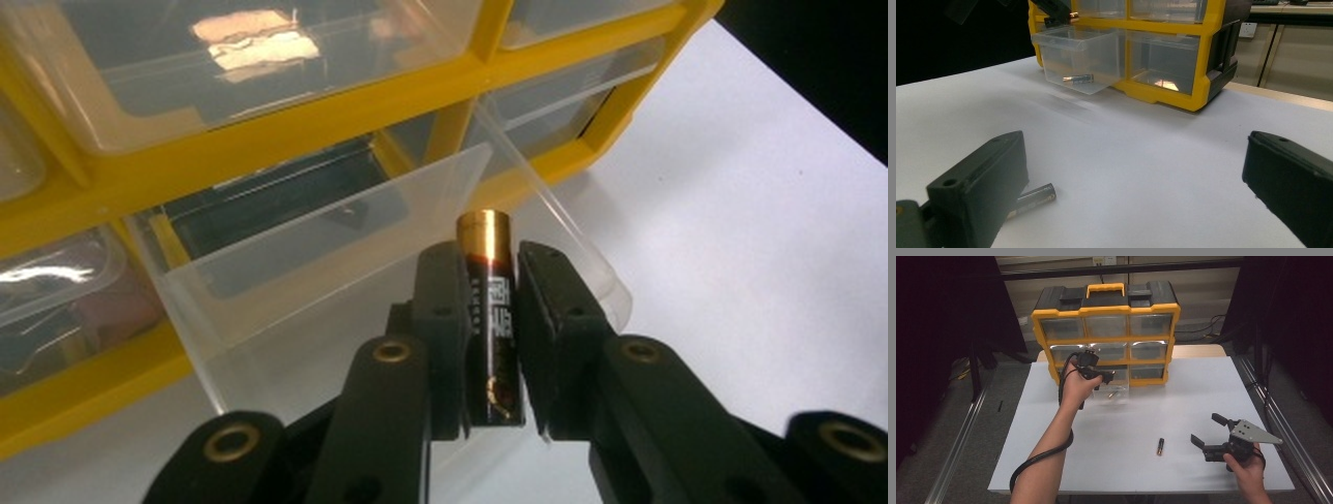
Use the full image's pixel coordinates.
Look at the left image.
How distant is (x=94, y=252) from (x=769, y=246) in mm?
378

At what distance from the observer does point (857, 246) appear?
0.338 metres

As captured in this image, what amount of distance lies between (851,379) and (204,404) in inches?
14.41

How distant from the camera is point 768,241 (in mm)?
320

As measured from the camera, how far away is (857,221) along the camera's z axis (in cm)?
35.1

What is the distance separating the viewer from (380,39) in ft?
0.436

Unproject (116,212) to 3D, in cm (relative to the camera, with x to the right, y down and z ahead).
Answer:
(-8.2, -1.0, 11.2)

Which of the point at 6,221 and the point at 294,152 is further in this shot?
the point at 294,152

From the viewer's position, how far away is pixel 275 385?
0.665 ft

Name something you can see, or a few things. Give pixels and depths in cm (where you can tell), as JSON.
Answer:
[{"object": "copper-coloured end cap", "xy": [484, 234], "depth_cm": 9.6}, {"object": "pulled-out clear plastic drawer", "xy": [315, 246]}]

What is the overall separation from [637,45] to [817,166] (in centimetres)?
27.9

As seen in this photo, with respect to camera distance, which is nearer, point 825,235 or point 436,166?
point 436,166

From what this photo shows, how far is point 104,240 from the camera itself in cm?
11.6

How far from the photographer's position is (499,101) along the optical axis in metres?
0.175

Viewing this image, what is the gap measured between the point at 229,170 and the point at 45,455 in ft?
0.475

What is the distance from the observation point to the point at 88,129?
3.95 inches

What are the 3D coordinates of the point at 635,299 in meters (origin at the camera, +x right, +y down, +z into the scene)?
(0.114, 0.028, 0.271)
